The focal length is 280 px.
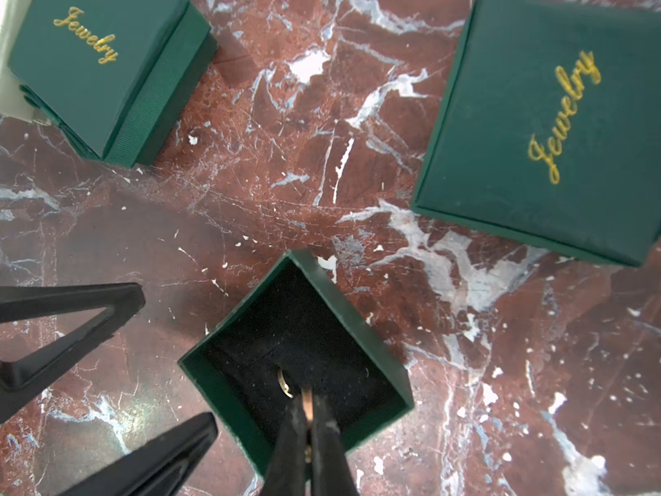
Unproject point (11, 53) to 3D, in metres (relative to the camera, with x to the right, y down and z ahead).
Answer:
(-0.176, -0.100, 0.138)

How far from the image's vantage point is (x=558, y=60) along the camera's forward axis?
115mm

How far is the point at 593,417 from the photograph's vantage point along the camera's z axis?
0.140 meters

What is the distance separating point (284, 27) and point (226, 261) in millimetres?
126

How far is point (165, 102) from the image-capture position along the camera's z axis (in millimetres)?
145

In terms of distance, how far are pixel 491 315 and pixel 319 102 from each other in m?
0.134

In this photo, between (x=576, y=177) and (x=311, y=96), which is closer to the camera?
(x=576, y=177)

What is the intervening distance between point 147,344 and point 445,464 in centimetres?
18.7

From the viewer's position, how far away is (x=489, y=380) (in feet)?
0.478

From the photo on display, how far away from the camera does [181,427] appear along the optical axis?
3.46 inches

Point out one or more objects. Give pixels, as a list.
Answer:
- thin pink ring [307, 397]
- open box [365, 327]

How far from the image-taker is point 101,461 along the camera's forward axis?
0.184 metres

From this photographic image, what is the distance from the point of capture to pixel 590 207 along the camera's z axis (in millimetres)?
116

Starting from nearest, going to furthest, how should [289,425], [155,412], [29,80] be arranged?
[289,425], [29,80], [155,412]

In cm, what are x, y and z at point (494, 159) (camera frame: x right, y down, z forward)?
(6.5, -3.3, 12.0)

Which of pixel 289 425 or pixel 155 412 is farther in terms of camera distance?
pixel 155 412

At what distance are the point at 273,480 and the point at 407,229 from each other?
0.116 m

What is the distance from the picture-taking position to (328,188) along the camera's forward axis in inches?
5.99
